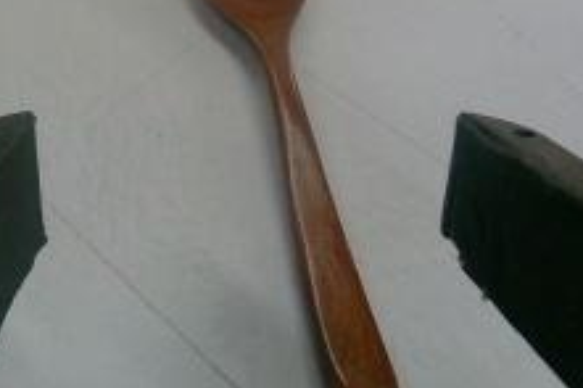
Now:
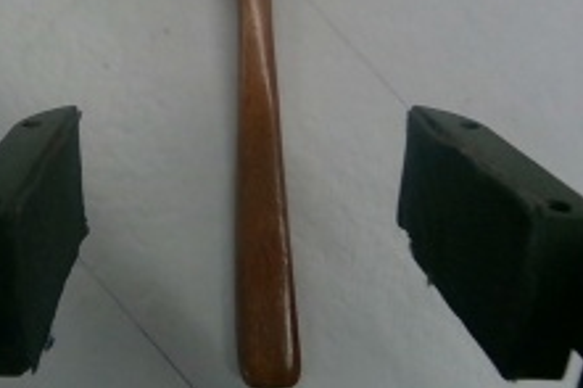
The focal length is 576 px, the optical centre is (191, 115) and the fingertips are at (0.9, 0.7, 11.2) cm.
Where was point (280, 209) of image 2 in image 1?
[339, 228]
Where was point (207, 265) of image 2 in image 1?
[275, 297]
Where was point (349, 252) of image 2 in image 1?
[411, 274]
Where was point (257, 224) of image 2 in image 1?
[318, 242]
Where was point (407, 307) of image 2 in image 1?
[488, 324]
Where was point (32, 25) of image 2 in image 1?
[95, 110]
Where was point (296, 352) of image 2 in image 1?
[387, 364]
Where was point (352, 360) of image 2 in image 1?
[449, 386]
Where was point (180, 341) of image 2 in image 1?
[258, 380]
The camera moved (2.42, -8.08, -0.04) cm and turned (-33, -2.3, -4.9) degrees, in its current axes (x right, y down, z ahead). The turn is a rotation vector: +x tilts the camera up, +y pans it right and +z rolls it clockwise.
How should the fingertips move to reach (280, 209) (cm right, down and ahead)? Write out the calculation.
Match in image 1: (339, 228)
Lens distortion: small
Without the rotation = (339, 228) rotated by (33, 2.3, 4.9) degrees = (377, -102)
Disparity in y = -102 − 209 = -311 px
Pixels from centre = -102 − 115 = -217 px
Depth = (focal length × move down − pixels from centre × move ahead) / disparity = (576 × (-8.08) − (-217) × (-0.04)) / (-311) = (-4654.08 − 8.68) / (-311) = -4662.76 / (-311) = 15.0 cm
Right of the camera = (x − centre x) × depth / focal length = (280 − 191) × 15.0 / 576 = 2.3 cm
Down from the camera = (y − centre y) × depth / focal length = (209 − 115) × 15.0 / 576 = 2.4 cm
From the fingertips = (right, down, depth) − fingertips = (2.3, 2.4, 15.0) − (0.9, 0.7, 11.2) = (1.4, 1.7, 3.8) cm
Between the fingers? no
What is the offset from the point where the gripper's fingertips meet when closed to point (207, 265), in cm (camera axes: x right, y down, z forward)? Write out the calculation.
Match in image 1: (275, 297)
Lens distortion: small
Without the rotation = (275, 297) rotated by (33, 2.3, 4.9) degrees = (297, -36)
Disparity in y = -36 − 265 = -301 px
Pixels from centre = -36 − 115 = -151 px
Depth = (focal length × move down − pixels from centre × move ahead) / disparity = (576 × (-8.08) − (-151) × (-0.04)) / (-301) = (-4654.08 − 6.04) / (-301) = -4660.12 / (-301) = 15.5 cm
Right of the camera = (x − centre x) × depth / focal length = (207 − 191) × 15.5 / 576 = 0.4 cm
Down from the camera = (y − centre y) × depth / focal length = (265 − 115) × 15.5 / 576 = 4.0 cm
From the fingertips = (right, down, depth) − fingertips = (0.4, 4.0, 15.5) − (0.9, 0.7, 11.2) = (-0.5, 3.3, 4.3) cm
Between the fingers? no
